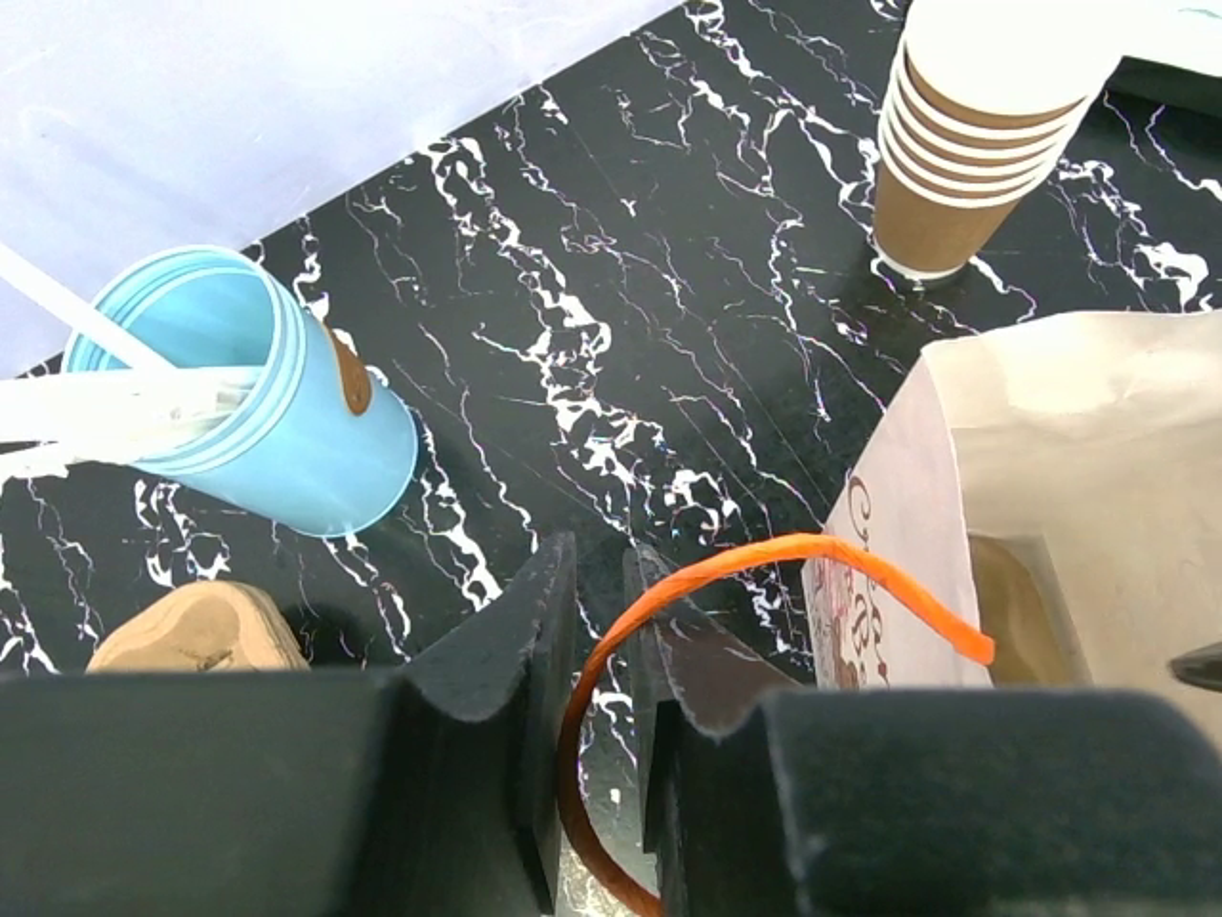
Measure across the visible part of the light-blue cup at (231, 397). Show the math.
Real size ≈ 18.0 cm
Edges: (112, 283), (364, 525)
Size in pixels = √((364 − 112)² + (525 − 283)²) = 349 px
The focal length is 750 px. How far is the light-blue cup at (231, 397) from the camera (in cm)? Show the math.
Depth = focal length × real size ÷ size in pixels = 750 × 18.0 ÷ 349 = 38.7 cm
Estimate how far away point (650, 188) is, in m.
0.501
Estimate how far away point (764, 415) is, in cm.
44.2
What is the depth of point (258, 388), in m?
0.315
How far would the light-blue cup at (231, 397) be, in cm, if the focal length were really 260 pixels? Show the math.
Depth = focal length × real size ÷ size in pixels = 260 × 18.0 ÷ 349 = 13.4 cm
